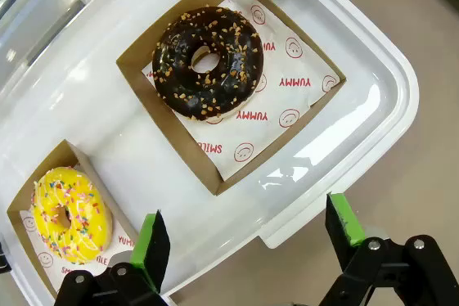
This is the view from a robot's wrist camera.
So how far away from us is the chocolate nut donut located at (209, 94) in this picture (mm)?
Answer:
216 mm
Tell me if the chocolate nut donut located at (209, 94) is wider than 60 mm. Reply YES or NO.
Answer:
YES
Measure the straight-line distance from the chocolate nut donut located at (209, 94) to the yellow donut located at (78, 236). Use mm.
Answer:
167 mm
